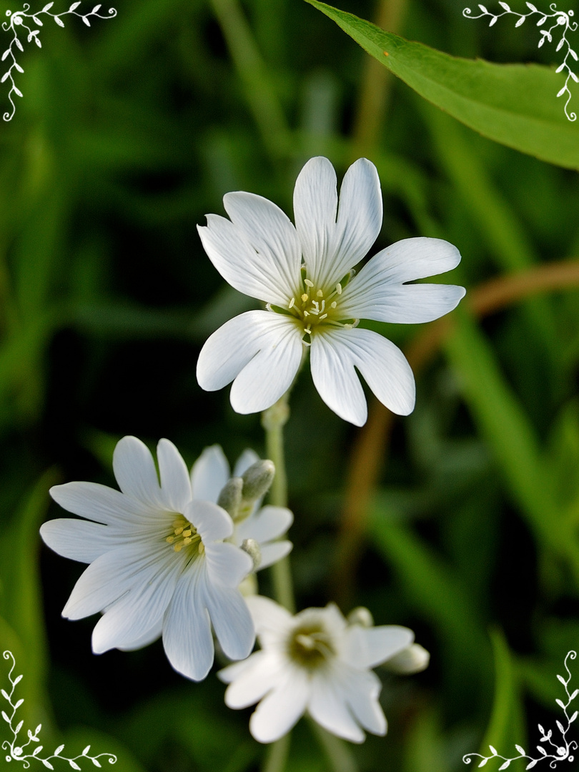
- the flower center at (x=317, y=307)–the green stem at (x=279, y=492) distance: 0.015 metres
